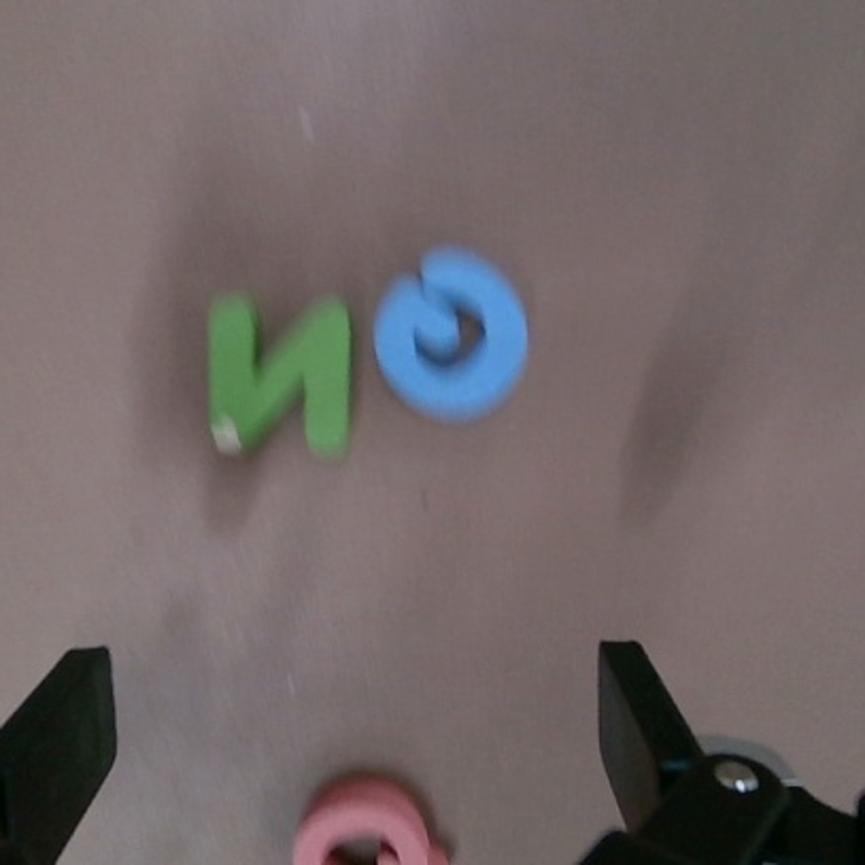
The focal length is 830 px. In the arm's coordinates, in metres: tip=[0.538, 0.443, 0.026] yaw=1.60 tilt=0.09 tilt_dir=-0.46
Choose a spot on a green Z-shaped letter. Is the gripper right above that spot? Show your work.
Green Z-shaped letter: at (251, 396)
Spot straight below the gripper: (367, 591)
Error right in the image ≈ -0.023 m
Error up in the image ≈ 0.049 m
Image right, in the arm's axes = (cos(yaw), sin(yaw)) = (cos(1.60), sin(1.60)) = (-0.029, 1.000)
Image up, in the arm's axes = (-sin(yaw), cos(yaw)) = (-1.000, -0.029)
Move = error right × image right + error up × image up = -0.023 × (-0.029, 1.000) + 0.049 × (-1.000, -0.029) = (-0.048, -0.024) m
Goal = tip + move = (0.538, 0.443) + (-0.048, -0.024) = (0.490, 0.419) m
Distance to move = √((-0.048)² + (-0.024)²) = 0.054 m
Lined up (within 0.02 m)? 0.054 ≥ 0.02, so no
